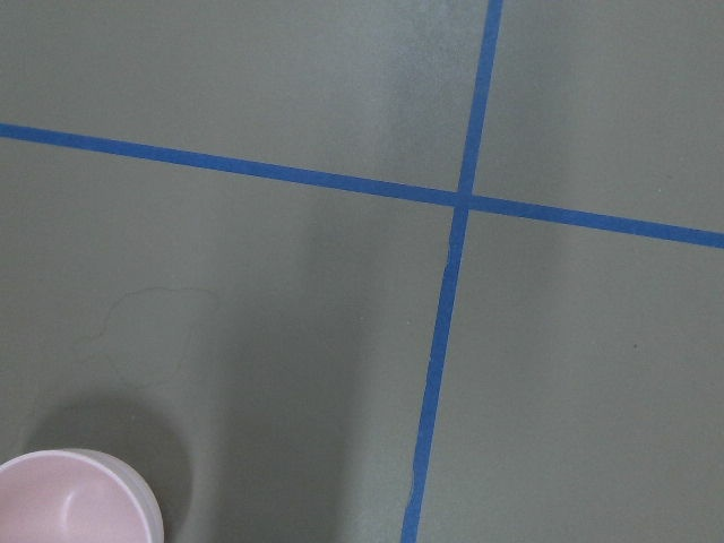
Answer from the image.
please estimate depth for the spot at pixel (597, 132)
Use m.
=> 0.355 m.
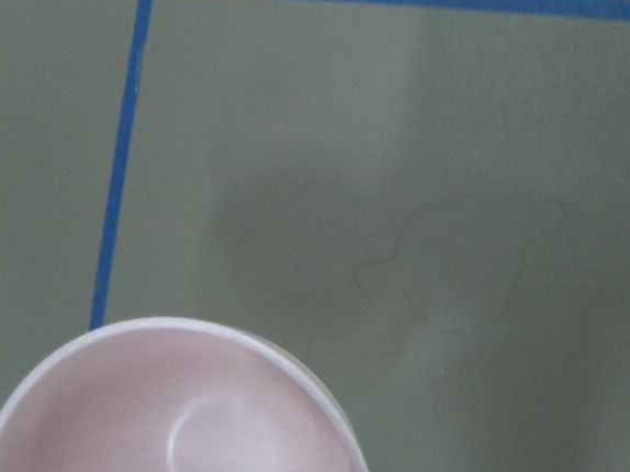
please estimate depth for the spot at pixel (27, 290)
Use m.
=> 0.332 m.
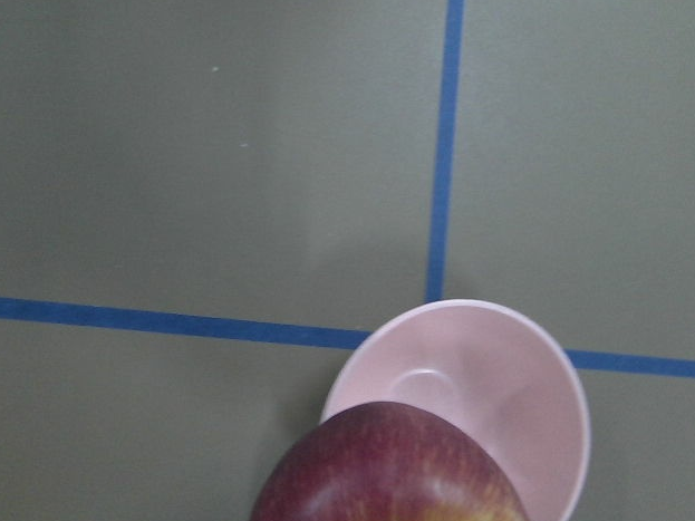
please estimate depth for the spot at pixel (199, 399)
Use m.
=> 0.264 m.
